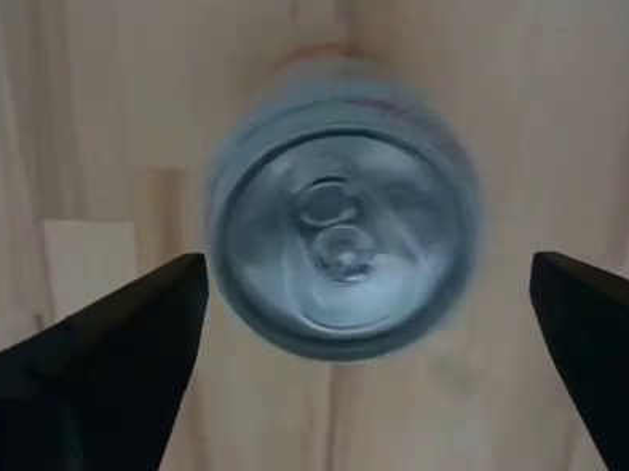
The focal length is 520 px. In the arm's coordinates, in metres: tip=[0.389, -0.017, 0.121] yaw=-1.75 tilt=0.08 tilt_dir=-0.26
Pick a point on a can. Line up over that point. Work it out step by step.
Can: pixel (342, 214)
Where the gripper would land: (364, 279)
Offset right in the image ≈ -0.005 m
Offset up in the image ≈ 0.015 m
Image right, in the arm's axes = (cos(yaw), sin(yaw)) = (cos(-1.75), sin(-1.75)) = (-0.178, -0.984)
Image up, in the arm's axes = (-sin(yaw), cos(yaw)) = (0.984, -0.178)
Move = offset right * image right + offset up * image up = -0.005 * (-0.178, -0.984) + 0.015 * (0.984, -0.178) = (0.016, 0.002) m
New position = tip + move = (0.389, -0.017) + (0.016, 0.002) = (0.405, -0.015) m
Length of the move = sqrt(0.016^2 + 0.002^2) = 0.016 m
Already lined up (within 0.02 m)? 0.016 < 0.02, so yes
